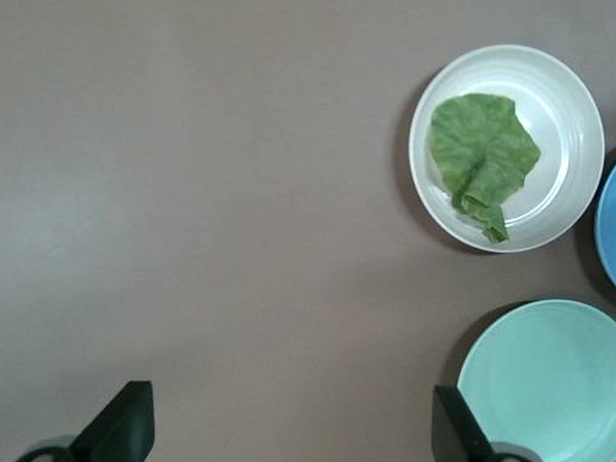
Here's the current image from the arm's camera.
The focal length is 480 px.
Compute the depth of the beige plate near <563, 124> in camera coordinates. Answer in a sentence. Its depth is about 46.3 cm.
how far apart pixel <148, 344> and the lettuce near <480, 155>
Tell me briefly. Close to 36.8 cm.
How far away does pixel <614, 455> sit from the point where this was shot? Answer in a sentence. It's roughly 47.9 cm from the lens.
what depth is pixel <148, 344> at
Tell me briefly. 45.7 cm or so.
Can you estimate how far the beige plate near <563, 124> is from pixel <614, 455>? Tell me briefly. About 34.5 cm apart.
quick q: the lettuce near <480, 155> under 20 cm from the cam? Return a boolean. False
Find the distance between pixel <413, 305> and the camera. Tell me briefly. 47.3 cm.
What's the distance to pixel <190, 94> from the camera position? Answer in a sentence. It's 44.6 cm away.
